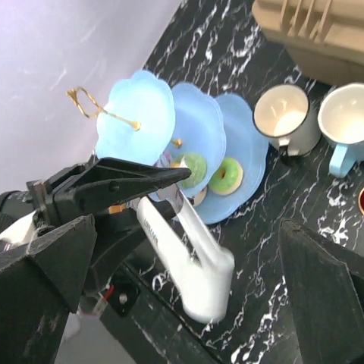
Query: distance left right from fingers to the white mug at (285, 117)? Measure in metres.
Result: 0.136 metres to the right
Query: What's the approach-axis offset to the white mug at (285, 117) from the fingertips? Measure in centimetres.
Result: 30.5 centimetres
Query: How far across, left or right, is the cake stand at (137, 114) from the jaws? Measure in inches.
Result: 3.3 inches to the left
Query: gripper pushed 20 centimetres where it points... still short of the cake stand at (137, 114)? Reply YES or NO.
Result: YES
